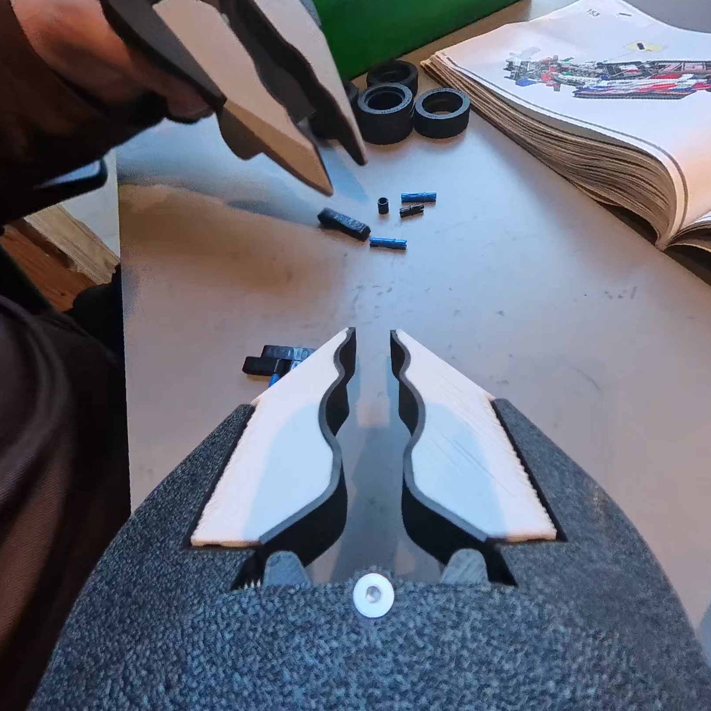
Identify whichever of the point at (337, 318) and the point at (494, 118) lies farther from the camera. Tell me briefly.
That's the point at (494, 118).
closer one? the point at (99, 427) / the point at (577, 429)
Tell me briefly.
Pretty sure it's the point at (577, 429).
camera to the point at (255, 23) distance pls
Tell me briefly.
Somewhere near 7.4 in.
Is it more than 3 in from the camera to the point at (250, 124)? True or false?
True.
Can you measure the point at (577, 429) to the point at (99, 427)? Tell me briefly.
That's roughly 11.8 in.
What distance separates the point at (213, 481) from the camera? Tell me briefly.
Roughly 2.9 in from the viewpoint.
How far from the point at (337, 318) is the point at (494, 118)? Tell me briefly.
Best guess: 8.1 in.
